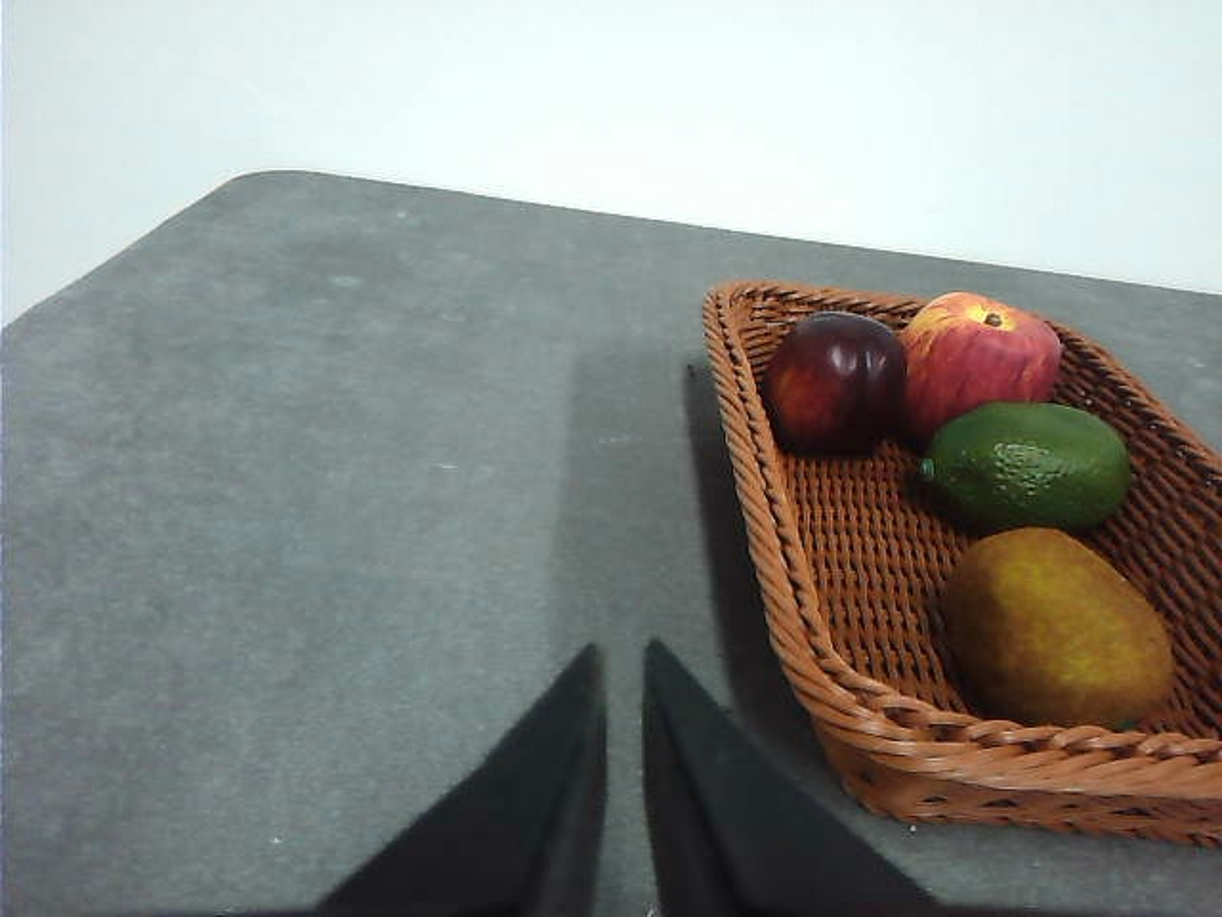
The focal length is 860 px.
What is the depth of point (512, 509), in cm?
34.9
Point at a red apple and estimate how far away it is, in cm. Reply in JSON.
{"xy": [980, 356], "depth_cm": 37.2}
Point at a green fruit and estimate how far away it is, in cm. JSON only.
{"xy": [1022, 465], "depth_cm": 33.5}
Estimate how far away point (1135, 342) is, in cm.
62.0
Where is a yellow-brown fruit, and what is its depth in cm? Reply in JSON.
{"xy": [1056, 627], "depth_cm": 25.2}
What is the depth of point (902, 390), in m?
0.383
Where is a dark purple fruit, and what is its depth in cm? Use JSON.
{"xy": [835, 379], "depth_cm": 36.6}
